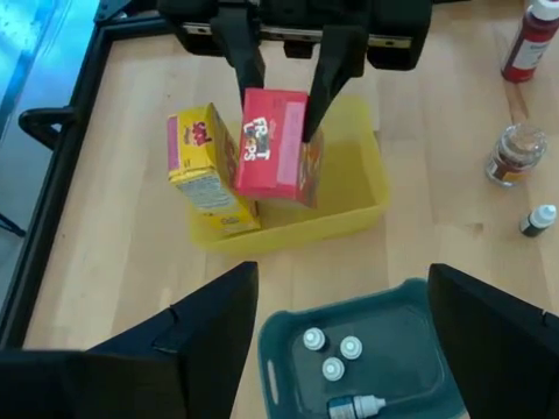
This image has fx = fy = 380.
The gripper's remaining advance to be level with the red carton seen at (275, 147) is 6 inches.
